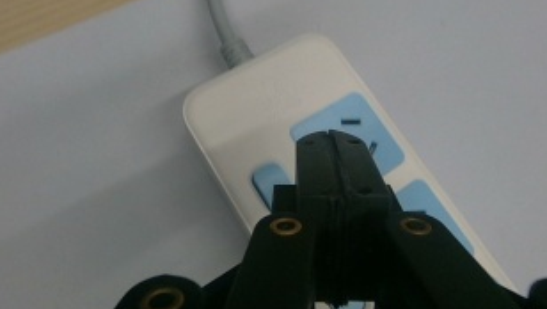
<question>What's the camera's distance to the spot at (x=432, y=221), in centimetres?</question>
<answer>7.3 cm</answer>
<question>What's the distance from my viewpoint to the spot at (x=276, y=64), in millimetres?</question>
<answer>153 mm</answer>
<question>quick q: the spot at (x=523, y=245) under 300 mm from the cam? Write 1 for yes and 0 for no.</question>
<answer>1</answer>
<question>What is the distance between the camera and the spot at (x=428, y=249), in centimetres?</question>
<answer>6.4 cm</answer>
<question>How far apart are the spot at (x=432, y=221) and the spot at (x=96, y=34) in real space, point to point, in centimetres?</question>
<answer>17.4 cm</answer>
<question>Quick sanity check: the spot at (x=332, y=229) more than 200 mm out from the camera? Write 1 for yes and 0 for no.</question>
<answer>0</answer>
